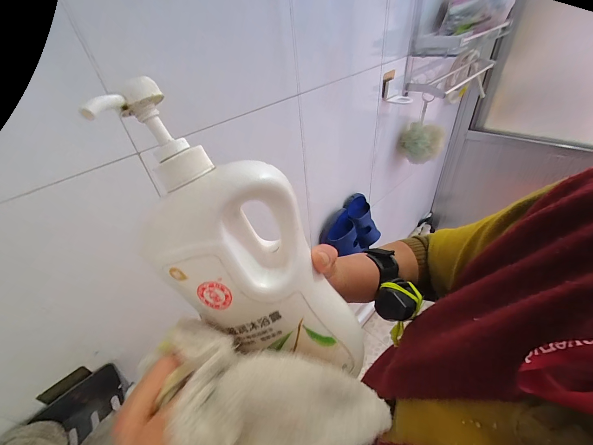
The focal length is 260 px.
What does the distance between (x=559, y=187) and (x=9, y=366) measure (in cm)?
62.9

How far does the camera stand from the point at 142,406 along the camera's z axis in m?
0.13

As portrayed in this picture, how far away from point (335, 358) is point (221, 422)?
4.74 inches

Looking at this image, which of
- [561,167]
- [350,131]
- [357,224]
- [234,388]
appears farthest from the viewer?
[561,167]

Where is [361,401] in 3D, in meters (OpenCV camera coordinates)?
(0.045, 0.123, 0.180)

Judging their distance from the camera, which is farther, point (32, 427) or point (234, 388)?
point (32, 427)

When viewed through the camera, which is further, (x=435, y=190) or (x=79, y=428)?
(x=435, y=190)

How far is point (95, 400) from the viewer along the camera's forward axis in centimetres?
40.8

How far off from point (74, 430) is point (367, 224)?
73.7cm

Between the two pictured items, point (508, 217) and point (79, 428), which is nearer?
point (508, 217)

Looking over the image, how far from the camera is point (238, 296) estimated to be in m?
0.17

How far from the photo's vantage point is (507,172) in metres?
1.33

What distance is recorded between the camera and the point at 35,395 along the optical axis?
362 millimetres

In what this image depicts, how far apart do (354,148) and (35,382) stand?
1.13 metres

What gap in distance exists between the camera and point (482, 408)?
8.13 inches

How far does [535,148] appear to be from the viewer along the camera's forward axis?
1.14 m

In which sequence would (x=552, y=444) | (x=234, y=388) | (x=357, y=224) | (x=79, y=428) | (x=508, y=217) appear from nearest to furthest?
(x=234, y=388)
(x=552, y=444)
(x=508, y=217)
(x=79, y=428)
(x=357, y=224)

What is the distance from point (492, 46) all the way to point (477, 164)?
20.58 inches

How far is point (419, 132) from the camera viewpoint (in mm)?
824

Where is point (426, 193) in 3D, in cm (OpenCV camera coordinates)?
(71.5, -16.2, 144.7)

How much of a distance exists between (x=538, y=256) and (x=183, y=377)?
258 millimetres

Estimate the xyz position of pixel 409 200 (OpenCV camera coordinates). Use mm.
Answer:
(639, -122, 1485)

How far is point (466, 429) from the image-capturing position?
0.21m
